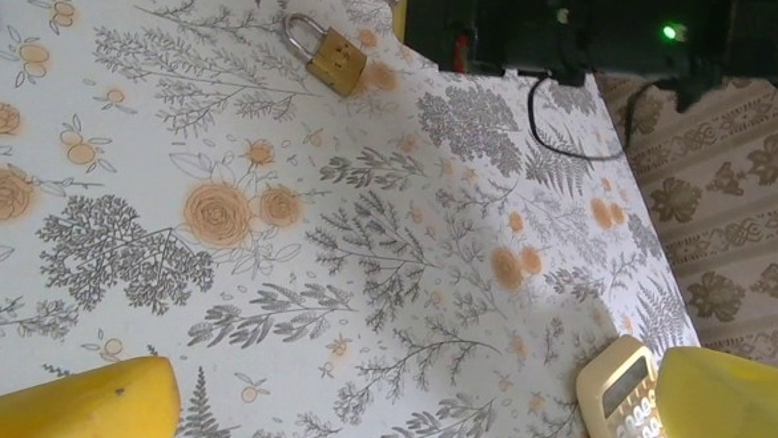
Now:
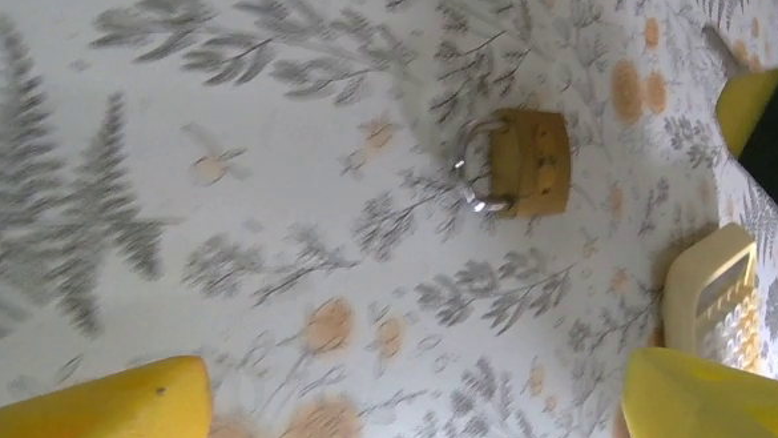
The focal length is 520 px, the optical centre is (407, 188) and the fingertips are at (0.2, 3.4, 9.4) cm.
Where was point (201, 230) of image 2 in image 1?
[250, 429]
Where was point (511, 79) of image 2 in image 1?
[417, 288]
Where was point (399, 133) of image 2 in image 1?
[351, 343]
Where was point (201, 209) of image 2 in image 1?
[249, 417]
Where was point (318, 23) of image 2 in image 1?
[294, 296]
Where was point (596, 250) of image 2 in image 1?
[511, 384]
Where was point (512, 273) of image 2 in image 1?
[448, 414]
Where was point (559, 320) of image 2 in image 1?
out of view
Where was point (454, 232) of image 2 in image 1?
[399, 395]
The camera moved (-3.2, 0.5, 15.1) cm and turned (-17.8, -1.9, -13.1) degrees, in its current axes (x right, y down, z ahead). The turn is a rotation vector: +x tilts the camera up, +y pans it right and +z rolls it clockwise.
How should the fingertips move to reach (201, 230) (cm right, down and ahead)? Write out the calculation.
In image 1: (250, 429)
Lens distortion: small
Corrected for the turn = (250, 429) rotated by (17.8, 1.9, 13.1) degrees = (251, 217)
Disparity in x = 251 - 201 = 50 px
Pixels from centre = 251 - 407 = -156 px
Depth = (focal length · move right - pixels from centre · move ahead) / disparity = (520 · (-3.2) - (-156) · 15.1) / 50 = (-1664 - (-2355.6)) / 50 = 691.6 / 50 = 13.8 cm
Right of the camera = (x - centre x) · depth / focal length = (201 - 407) · 13.8 / 520 = -5.5 cm
Down from the camera = (y - centre y) · depth / focal length = (230 - 188) · 13.8 / 520 = 1.1 cm
From the fingertips = (right, down, depth) - fingertips = (-5.5, 1.1, 13.8) - (0.2, 3.4, 9.4) = (-5.7, -2.3, 4.4) cm
Between the fingers? no
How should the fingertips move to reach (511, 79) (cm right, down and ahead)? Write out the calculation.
In image 1: (417, 288)
Lens distortion: small
Corrected for the turn = (417, 288) rotated by (17.8, 1.9, 13.1) degrees = (430, 128)
Disparity in x = 430 - 511 = -81 px
Pixels from centre = 430 - 407 = 23 px
Depth = (focal length · move right - pixels from centre · move ahead) / disparity = (520 · (-3.2) - 23 · 15.1) / (-81) = (-1664 - 347.3) / (-81) = -2011.3 / (-81) = 24.8 cm
Right of the camera = (x - centre x) · depth / focal length = (511 - 407) · 24.8 / 520 = 5.0 cm
Down from the camera = (y - centre y) · depth / focal length = (79 - 188) · 24.8 / 520 = -5.2 cm
From the fingertips = (right, down, depth) - fingertips = (5.0, -5.2, 24.8) - (0.2, 3.4, 9.4) = (4.8, -8.6, 15.4) cm
Between the fingers? no
